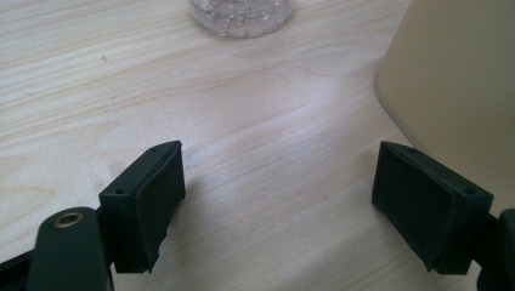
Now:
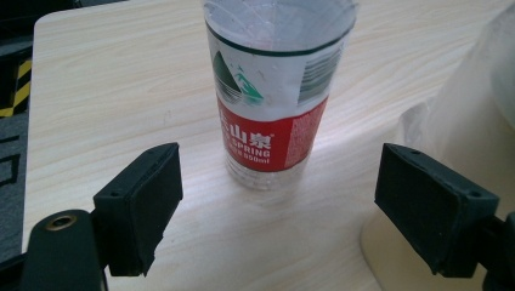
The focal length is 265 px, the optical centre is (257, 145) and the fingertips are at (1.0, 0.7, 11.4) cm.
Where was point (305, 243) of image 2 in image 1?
[299, 92]
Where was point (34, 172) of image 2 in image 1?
out of view
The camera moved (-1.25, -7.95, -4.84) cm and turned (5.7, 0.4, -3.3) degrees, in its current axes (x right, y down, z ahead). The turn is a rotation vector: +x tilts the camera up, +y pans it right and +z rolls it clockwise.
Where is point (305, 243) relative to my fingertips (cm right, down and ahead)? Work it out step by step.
Same point in image 1: (299, 92)
Lens distortion: small
With the camera's turn undone = (299, 92) rotated by (-5.7, -0.4, 3.3) degrees = (299, 121)
Disparity in y = 121 − 243 = -122 px
Pixels from centre = 121 − 145 = -24 px
Depth = (focal length × move down − pixels from centre × move ahead) / disparity = (265 × (-7.95) − (-24) × (-4.84)) / (-122) = (-2106.75 − 116.16) / (-122) = -2222.91 / (-122) = 18.2 cm
Right of the camera = (x − centre x) × depth / focal length = (305 − 257) × 18.2 / 265 = 3.3 cm
Down from the camera = (y − centre y) × depth / focal length = (243 − 145) × 18.2 / 265 = 6.7 cm
Offset = (right, down, depth) − fingertips = (3.3, 6.7, 18.2) − (1.0, 0.7, 11.4) = (2.3, 6.0, 6.8) cm
Between the fingers? no
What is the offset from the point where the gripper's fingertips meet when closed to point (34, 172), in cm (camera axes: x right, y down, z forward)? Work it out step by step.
Same point in image 1: out of view, so can't triangulate
Depth by eye ≈ 20.2 cm
Right of the camera ≈ -17.2 cm
Down from the camera ≈ 2.1 cm
Offset = (right, down, depth) − fingertips = (-17.2, 2.1, 20.2) − (1.0, 0.7, 11.4) = (-18.2, 1.4, 8.8) cm
Between the fingers? no
